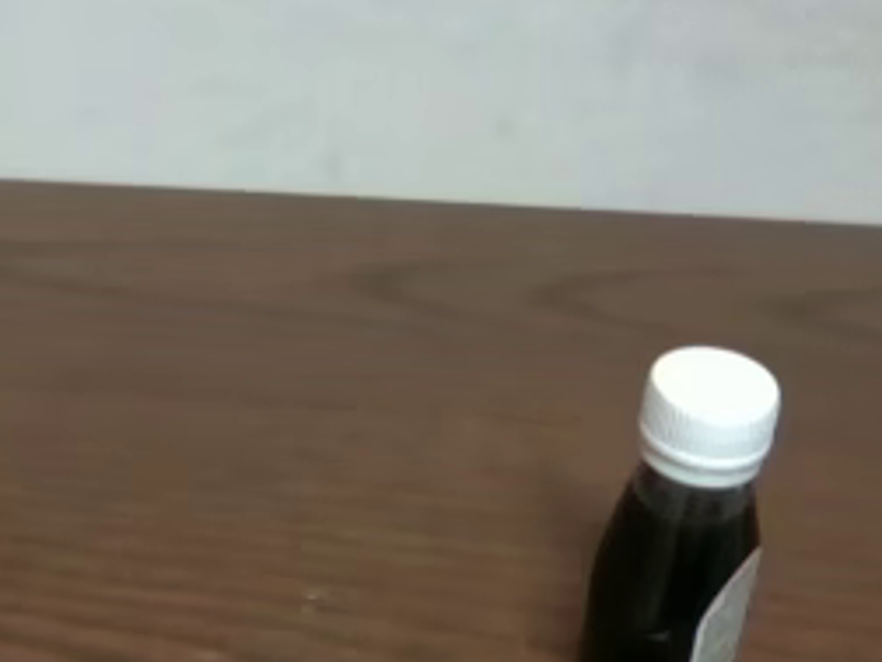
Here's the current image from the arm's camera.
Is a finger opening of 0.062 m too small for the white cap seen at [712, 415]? No
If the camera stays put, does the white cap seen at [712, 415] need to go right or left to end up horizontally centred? Left
